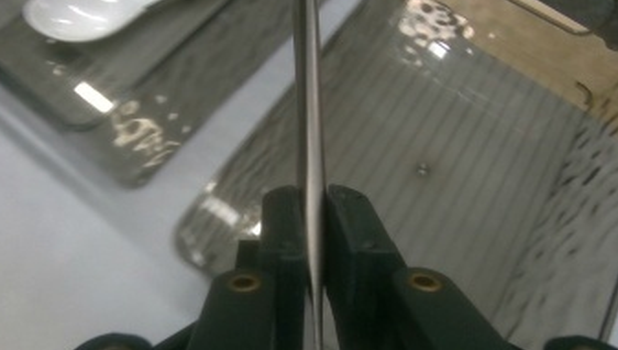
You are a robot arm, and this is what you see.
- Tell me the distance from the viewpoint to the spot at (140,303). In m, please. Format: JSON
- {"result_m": 0.203}
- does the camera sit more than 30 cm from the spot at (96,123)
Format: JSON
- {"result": false}
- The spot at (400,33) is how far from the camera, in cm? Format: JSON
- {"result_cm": 29.1}
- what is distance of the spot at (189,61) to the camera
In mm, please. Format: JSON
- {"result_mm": 259}
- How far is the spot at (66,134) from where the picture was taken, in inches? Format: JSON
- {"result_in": 9.0}
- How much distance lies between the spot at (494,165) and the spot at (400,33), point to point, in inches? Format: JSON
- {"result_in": 4.4}
